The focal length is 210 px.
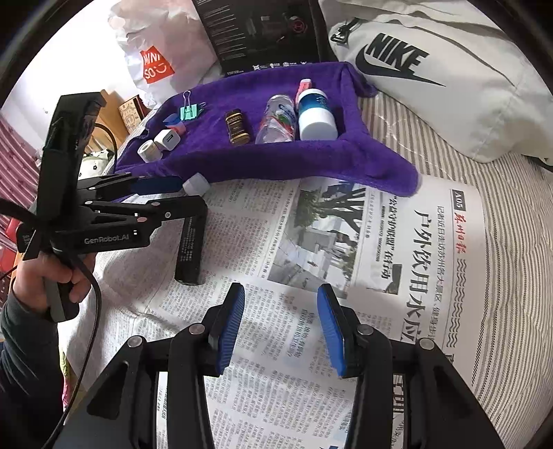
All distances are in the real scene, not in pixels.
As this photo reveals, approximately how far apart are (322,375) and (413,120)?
288 mm

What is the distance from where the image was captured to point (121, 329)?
153 mm

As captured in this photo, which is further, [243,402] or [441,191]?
[441,191]

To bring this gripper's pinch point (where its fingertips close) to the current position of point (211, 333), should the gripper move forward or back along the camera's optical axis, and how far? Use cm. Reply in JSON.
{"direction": "back", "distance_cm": 5.4}

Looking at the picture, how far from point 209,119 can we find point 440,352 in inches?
14.24

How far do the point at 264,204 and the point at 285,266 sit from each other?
0.061 m

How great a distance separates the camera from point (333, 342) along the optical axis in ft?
0.260

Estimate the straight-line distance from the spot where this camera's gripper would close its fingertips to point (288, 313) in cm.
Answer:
2.4

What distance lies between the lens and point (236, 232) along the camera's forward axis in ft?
0.602

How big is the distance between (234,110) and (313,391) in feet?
1.052

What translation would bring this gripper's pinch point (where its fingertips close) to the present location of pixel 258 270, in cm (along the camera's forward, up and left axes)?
(3.4, 0.9, 1.9)

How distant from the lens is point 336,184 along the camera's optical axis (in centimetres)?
18.1

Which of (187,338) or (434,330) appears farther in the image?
(434,330)

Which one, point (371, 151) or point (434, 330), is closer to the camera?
point (434, 330)

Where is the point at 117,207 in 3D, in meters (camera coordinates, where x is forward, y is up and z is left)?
(0.125, 0.021, 0.124)

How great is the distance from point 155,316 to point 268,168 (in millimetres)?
171

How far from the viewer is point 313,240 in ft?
0.536

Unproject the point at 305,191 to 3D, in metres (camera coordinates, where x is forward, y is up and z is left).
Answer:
(0.185, 0.039, -0.021)

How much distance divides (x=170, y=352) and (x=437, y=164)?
0.843 feet

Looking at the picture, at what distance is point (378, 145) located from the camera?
5.59 inches

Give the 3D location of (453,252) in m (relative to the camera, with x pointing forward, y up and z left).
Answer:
(0.125, -0.014, -0.134)

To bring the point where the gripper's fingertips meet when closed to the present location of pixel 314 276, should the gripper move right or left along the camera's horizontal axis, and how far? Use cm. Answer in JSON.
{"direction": "right", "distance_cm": 2.3}

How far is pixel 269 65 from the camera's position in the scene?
315 millimetres

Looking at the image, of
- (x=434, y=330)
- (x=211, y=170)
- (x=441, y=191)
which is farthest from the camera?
(x=211, y=170)

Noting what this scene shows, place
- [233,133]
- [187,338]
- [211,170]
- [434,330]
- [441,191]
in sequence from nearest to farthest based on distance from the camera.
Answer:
[187,338], [434,330], [441,191], [211,170], [233,133]

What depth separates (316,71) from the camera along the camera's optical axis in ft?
0.811

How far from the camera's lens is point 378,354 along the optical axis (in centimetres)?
6.1
